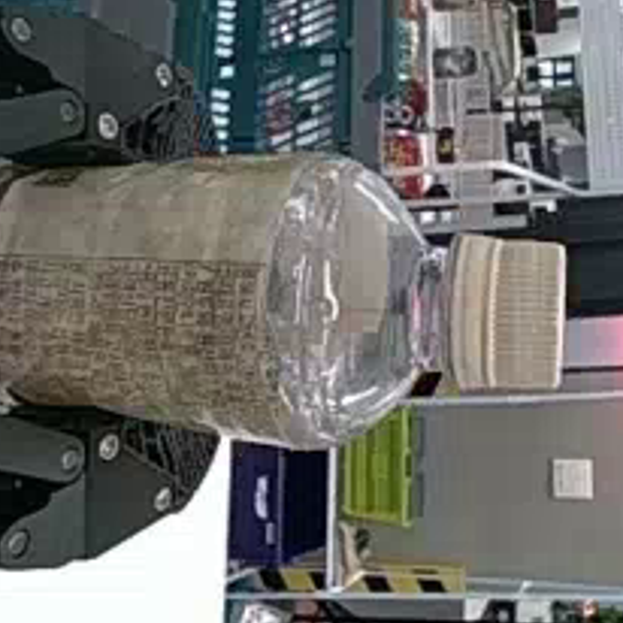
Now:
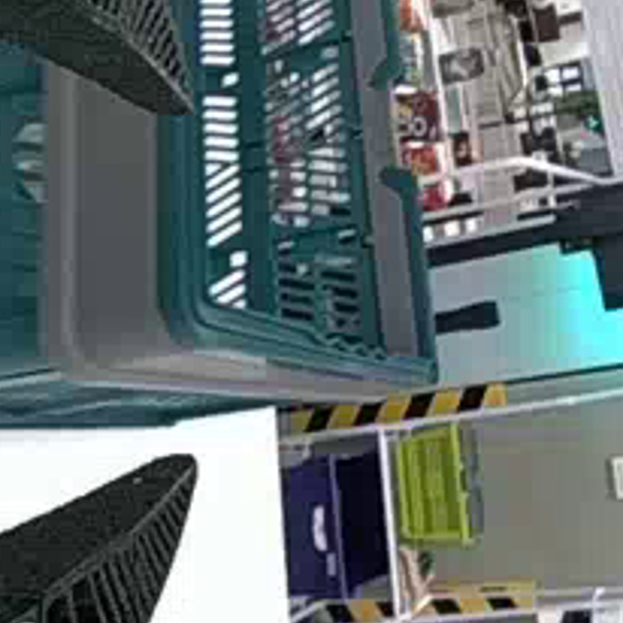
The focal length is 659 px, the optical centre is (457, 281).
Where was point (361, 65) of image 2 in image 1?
[357, 76]
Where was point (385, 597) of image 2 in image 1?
[319, 568]
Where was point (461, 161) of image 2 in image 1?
[443, 158]
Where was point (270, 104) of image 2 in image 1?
[264, 102]
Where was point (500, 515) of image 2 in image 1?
[440, 501]
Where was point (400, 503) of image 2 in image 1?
[344, 480]
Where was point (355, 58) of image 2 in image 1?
[352, 70]
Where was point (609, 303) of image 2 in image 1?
[570, 312]
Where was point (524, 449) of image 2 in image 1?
[471, 440]
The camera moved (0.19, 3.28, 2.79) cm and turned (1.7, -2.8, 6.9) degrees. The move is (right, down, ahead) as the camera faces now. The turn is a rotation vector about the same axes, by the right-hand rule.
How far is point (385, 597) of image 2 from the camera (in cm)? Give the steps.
Match in image 1: (319, 568)
Lens distortion: small
Without the rotation = (319, 568) rotated by (-1.7, 2.8, -6.9) degrees = (387, 602)
Shift in y = 602 − 597 = 5 px, too small to triangulate
Depth by eye ≈ 203.1 cm
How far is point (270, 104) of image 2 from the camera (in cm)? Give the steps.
Match in image 1: (264, 102)
Lens distortion: small
Without the rotation = (264, 102) rotated by (-1.7, 2.8, -6.9) degrees = (281, 147)
Shift in y = 147 − 104 = 43 px
Pixels from centre = 147 − 281 = -134 px
Depth = (focal length × move down − pixels from centre × move ahead) ÷ shift = (659 × 3.28 − (-134) × 2.79) ÷ 43 = (2161.52 − (-373.86)) ÷ 43 = 2535.38 ÷ 43 = 59.0 cm
